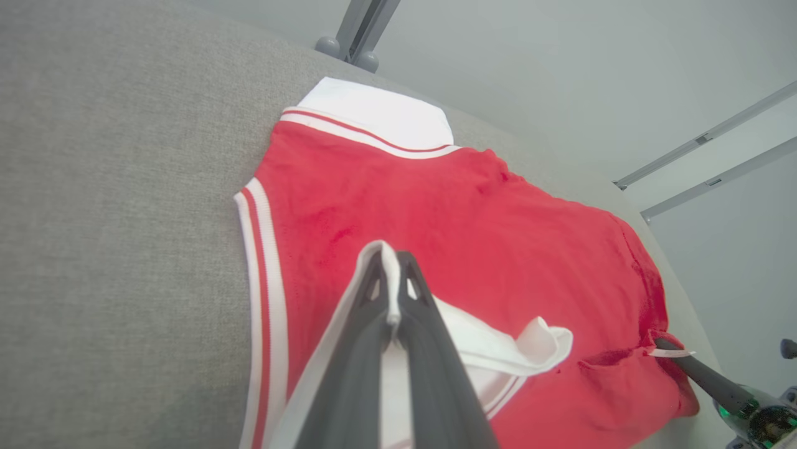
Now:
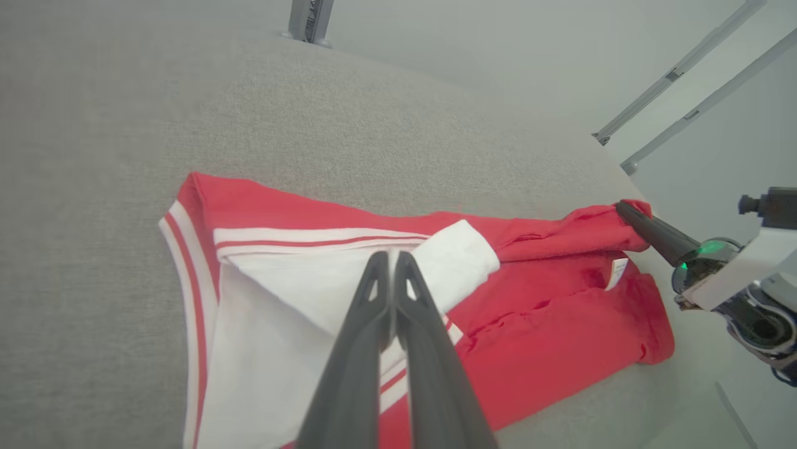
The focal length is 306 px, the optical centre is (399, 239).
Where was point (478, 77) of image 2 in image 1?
[519, 115]
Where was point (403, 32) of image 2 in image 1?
[457, 59]
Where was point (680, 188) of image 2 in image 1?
[690, 251]
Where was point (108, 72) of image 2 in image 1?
[159, 121]
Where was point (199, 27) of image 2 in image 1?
[268, 52]
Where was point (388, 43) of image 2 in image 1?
[438, 67]
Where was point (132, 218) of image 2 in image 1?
[200, 382]
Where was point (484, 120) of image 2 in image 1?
[553, 190]
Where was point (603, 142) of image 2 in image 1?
[621, 188]
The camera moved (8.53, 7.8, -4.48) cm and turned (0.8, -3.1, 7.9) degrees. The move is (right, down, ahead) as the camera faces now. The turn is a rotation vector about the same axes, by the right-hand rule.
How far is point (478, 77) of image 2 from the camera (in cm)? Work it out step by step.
Same point in image 1: (519, 115)
Lens distortion: small
Without the rotation = (519, 115) rotated by (-0.8, 3.1, -7.9) degrees = (519, 101)
Disparity in x = 519 - 478 = 41 px
Pixels from centre = 519 - 399 = 120 px
Depth = (focal length * move right - pixels from centre * move ahead) / disparity = (306 * 8.53 - 120 * (-4.48)) / 41 = (2610.18 - (-537.6)) / 41 = 3147.78 / 41 = 76.8 cm
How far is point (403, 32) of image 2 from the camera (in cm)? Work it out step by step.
Same point in image 1: (457, 59)
Lens distortion: small
Without the rotation = (457, 59) rotated by (-0.8, 3.1, -7.9) degrees = (449, 56)
Disparity in x = 449 - 403 = 46 px
Pixels from centre = 449 - 399 = 50 px
Depth = (focal length * move right - pixels from centre * move ahead) / disparity = (306 * 8.53 - 50 * (-4.48)) / 46 = (2610.18 - (-224)) / 46 = 2834.18 / 46 = 61.6 cm
